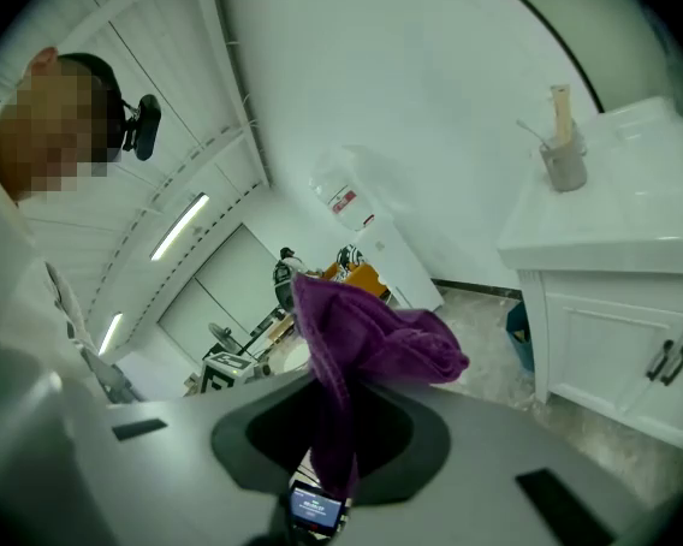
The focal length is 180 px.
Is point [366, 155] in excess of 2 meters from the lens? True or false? False
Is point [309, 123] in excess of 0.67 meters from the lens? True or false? True
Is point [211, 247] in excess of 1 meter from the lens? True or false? True
